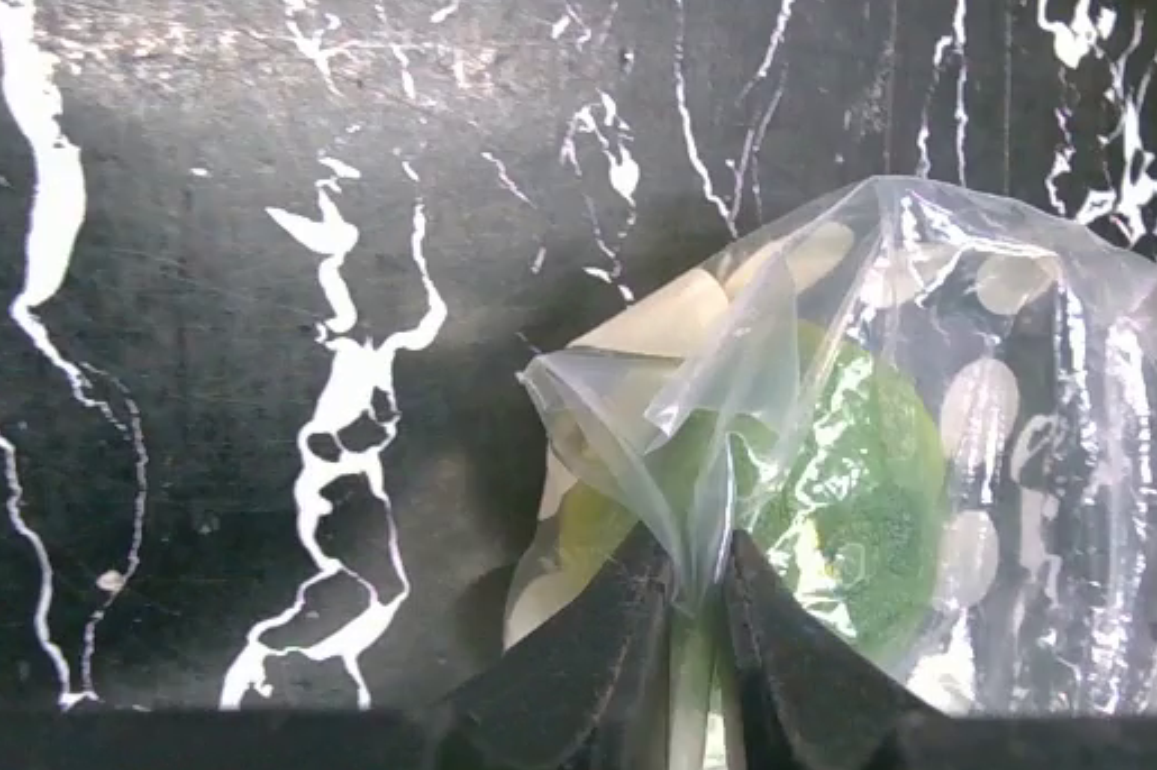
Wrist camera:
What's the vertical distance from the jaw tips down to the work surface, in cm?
5.1

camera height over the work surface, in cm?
16.9

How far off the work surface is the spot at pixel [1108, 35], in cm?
0.0

